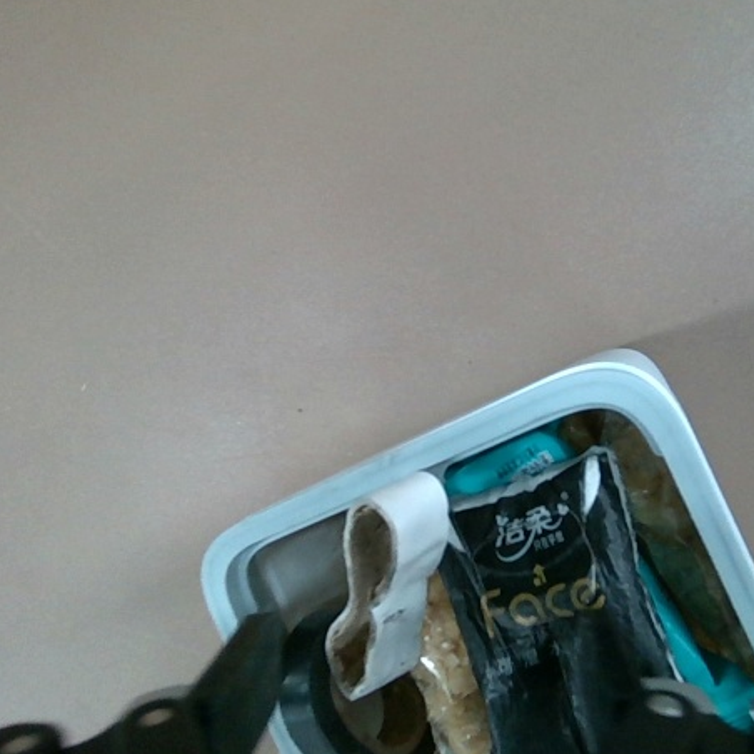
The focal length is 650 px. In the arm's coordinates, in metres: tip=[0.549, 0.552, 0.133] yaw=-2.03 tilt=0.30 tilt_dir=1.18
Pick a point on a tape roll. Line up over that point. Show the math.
Tape roll: pixel (369, 741)
Where the gripper would land: (446, 608)
Offset right in the image: about -0.023 m
Offset up in the image: about -0.043 m
Image right, in the arm's axes = (cos(yaw), sin(yaw)) = (cos(-2.03), sin(-2.03)) = (-0.443, -0.896)
Image up, in the arm's axes = (-sin(yaw), cos(yaw)) = (0.896, -0.443)
Move = offset right * image right + offset up * image up = -0.023 * (-0.443, -0.896) + (-0.043) * (0.896, -0.443) = (-0.028, 0.040) m
Goal = tip + move = (0.549, 0.552) + (-0.028, 0.040) = (0.521, 0.592) m
Length of the move = sqrt((-0.028)^2 + 0.040^2) = 0.049 m
Lined up to begin with (within 0.02 m)? 0.049 >= 0.02, so no
